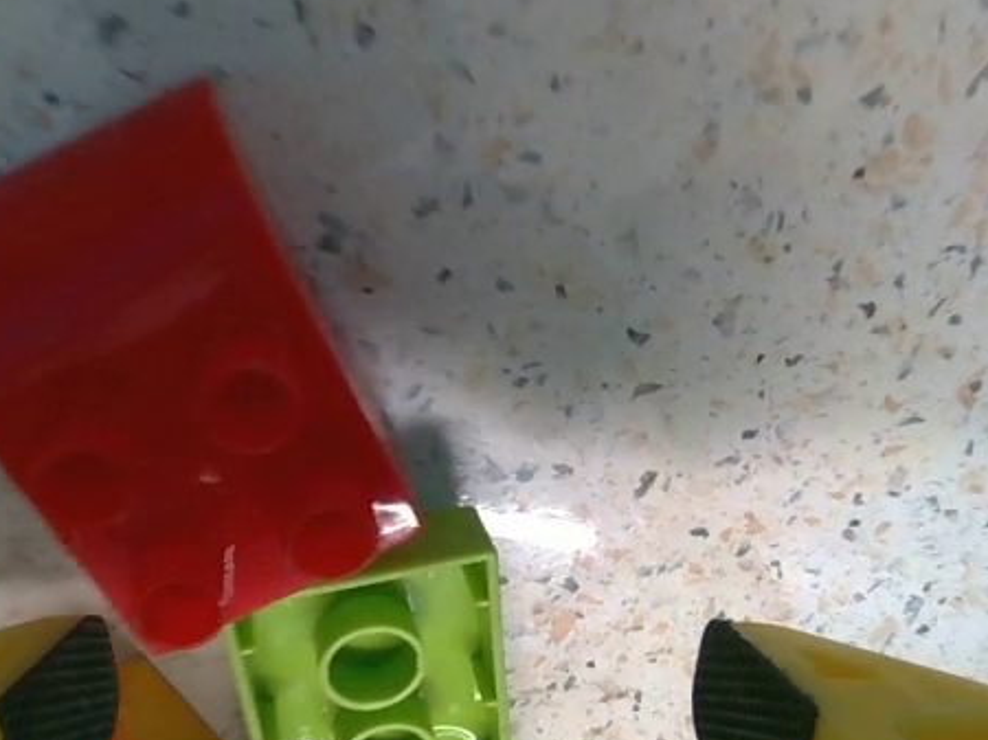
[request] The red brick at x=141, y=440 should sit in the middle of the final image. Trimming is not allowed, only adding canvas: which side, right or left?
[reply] Left.
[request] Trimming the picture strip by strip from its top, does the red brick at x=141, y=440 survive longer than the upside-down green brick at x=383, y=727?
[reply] No.
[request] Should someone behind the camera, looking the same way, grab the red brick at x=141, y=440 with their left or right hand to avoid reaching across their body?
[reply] Left.
